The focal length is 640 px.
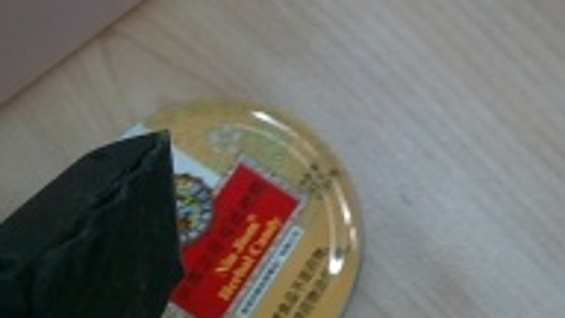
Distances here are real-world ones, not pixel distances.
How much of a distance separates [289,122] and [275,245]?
0.031 meters

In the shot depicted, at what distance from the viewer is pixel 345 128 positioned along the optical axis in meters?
0.188

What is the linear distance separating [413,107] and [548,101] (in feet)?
0.140

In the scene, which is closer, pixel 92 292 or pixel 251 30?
pixel 92 292

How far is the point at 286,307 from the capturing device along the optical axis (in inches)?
6.04

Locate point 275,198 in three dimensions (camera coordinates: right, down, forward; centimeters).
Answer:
(-0.1, 0.9, 15.9)

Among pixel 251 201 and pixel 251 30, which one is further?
pixel 251 30

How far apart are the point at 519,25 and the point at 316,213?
3.69 inches

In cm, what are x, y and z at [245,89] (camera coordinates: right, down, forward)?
(-1.0, -2.1, 19.2)

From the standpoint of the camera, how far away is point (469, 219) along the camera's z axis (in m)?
0.180

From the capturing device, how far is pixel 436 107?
18.8 cm

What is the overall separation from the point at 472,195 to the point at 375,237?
0.031 m

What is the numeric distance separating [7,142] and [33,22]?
0.039 m

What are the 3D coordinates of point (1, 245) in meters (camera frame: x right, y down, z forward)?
(-0.028, 0.009, 0.071)

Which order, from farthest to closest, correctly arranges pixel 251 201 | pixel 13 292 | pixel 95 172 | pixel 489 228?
pixel 489 228 > pixel 251 201 > pixel 95 172 > pixel 13 292

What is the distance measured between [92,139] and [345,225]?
0.260 ft

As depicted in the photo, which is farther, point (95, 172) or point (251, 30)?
point (251, 30)

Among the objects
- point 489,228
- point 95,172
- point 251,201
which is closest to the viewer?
point 95,172

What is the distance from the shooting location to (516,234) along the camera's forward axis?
0.586 ft

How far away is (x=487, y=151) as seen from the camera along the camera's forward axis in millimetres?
184

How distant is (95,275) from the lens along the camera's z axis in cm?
7.6

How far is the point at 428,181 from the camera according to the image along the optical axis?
18.3 centimetres

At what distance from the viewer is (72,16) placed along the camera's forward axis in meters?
0.179
